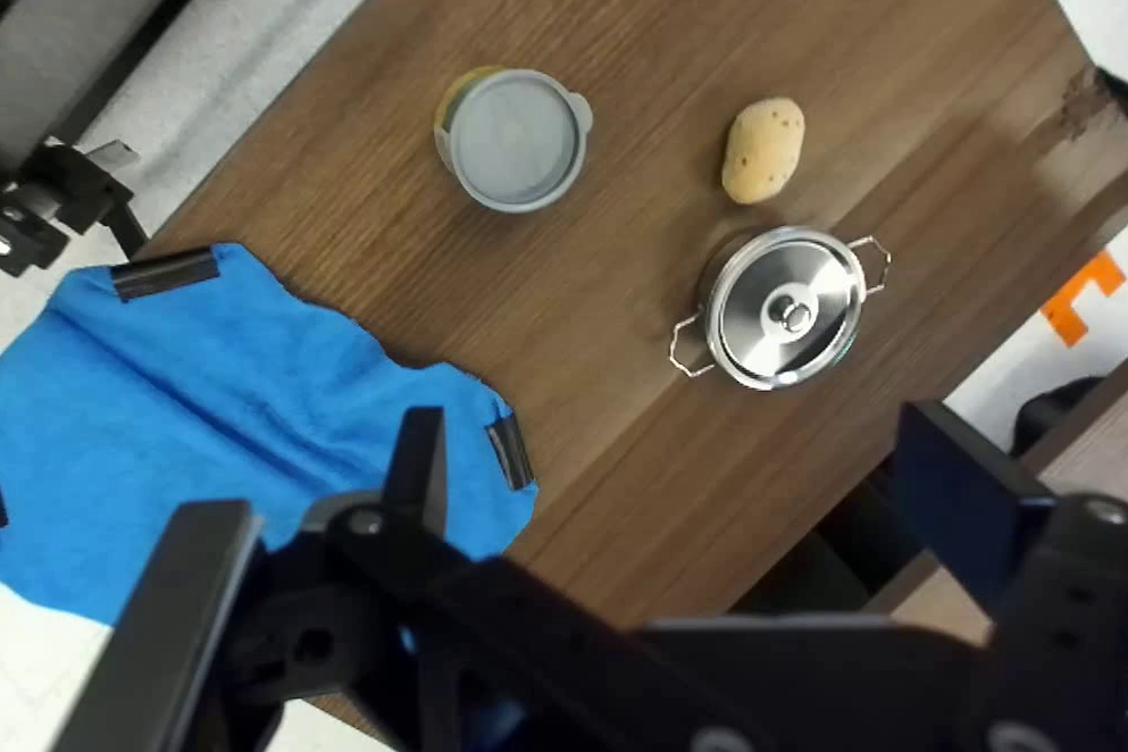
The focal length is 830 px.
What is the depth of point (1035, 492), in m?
0.13
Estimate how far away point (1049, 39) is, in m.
0.49
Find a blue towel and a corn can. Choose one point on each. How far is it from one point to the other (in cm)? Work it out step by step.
Blue towel: at (149, 457), depth ~ 46.0 cm
Corn can: at (516, 145), depth ~ 39.6 cm
Offset across the image ~ 25.7 cm
Depth offset = 46.0 - 39.6 = 6.4 cm
Distance = sqrt(offset across the image**2 + depth offset**2) = sqrt(25.7**2 + 6.4**2) = 26.5 cm
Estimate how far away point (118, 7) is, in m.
0.33
